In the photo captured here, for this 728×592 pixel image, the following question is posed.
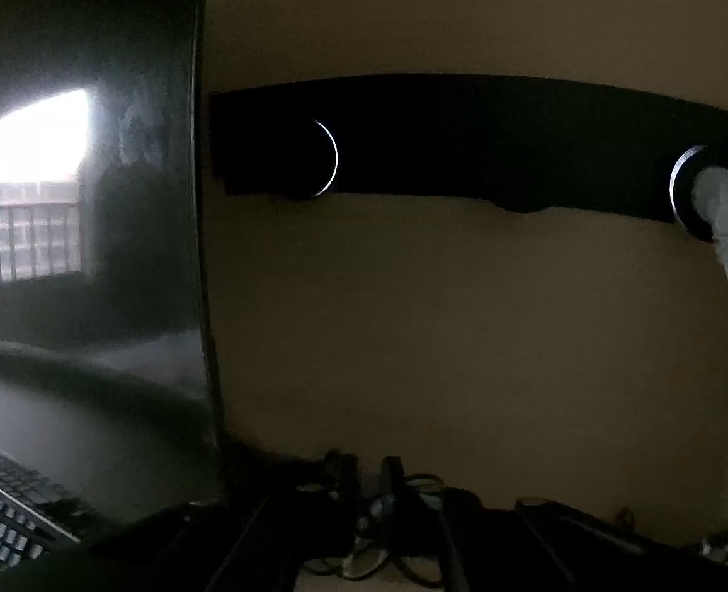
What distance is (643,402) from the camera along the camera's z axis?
0.294 metres

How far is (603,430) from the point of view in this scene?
1.019 feet

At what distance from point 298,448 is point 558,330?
246 millimetres

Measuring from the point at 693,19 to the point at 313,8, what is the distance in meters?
0.234

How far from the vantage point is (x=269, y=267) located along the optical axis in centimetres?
35.3

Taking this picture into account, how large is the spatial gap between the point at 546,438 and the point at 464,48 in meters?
0.278

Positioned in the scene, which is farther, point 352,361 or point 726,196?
point 352,361

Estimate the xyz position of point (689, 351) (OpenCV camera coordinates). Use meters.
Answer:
(0.228, 0.031, 0.271)

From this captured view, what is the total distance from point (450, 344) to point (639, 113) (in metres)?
0.202

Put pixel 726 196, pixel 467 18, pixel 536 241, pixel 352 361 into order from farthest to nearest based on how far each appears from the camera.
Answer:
pixel 352 361 → pixel 536 241 → pixel 467 18 → pixel 726 196

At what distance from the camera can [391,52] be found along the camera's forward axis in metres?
0.259

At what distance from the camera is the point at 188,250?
0.152 meters

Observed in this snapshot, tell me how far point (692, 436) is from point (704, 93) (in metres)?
0.250

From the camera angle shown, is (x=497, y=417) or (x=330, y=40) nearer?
(x=330, y=40)

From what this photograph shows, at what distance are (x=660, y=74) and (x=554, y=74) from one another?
0.065 m

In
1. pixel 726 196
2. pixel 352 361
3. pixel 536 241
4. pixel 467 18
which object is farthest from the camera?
pixel 352 361

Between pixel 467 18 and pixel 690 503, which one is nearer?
pixel 467 18

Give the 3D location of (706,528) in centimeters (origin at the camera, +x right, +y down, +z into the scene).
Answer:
(31.1, 19.7, 30.1)

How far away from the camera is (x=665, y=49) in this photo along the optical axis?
20.5 centimetres

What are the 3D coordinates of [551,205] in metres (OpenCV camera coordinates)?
(0.111, -0.057, 0.264)

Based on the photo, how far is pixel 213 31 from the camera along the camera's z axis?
0.937 ft

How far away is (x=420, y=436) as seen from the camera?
35.9 cm

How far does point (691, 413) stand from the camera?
0.928 feet
